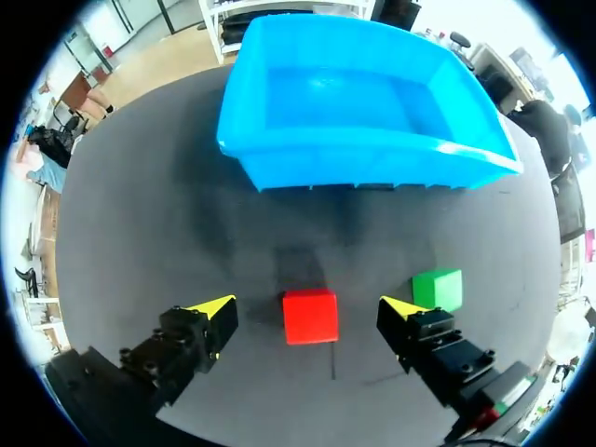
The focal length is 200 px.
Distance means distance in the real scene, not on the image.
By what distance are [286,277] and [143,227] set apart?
13.9cm

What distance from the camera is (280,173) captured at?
0.381 feet

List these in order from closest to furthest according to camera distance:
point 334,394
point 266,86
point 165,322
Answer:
point 165,322 < point 334,394 < point 266,86

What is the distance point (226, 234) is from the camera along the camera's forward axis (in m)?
0.136

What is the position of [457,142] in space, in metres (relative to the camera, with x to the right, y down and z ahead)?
(0.168, -0.095, 0.155)

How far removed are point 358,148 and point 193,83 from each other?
23.7 centimetres

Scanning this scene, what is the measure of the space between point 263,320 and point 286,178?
10.0cm

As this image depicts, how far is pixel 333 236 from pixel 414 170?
2.90 inches

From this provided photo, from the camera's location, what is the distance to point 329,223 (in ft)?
0.457

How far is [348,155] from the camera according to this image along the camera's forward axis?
0.307 ft

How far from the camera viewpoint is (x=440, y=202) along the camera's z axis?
5.76 inches

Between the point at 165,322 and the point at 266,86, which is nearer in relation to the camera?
the point at 165,322

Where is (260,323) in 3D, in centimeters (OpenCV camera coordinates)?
(-3.3, 6.8, 12.6)

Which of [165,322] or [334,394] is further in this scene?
[334,394]

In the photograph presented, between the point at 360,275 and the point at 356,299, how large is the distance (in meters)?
0.018

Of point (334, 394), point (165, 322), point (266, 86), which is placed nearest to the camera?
point (165, 322)

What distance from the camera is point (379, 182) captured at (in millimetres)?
142

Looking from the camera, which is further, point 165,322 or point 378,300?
point 378,300

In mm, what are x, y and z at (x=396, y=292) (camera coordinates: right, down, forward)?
(68, 49, 132)

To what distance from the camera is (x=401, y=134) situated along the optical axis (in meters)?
0.074

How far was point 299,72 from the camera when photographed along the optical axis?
15.5 centimetres

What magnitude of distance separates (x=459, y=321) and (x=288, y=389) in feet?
0.543

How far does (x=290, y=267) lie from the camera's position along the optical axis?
0.133 m
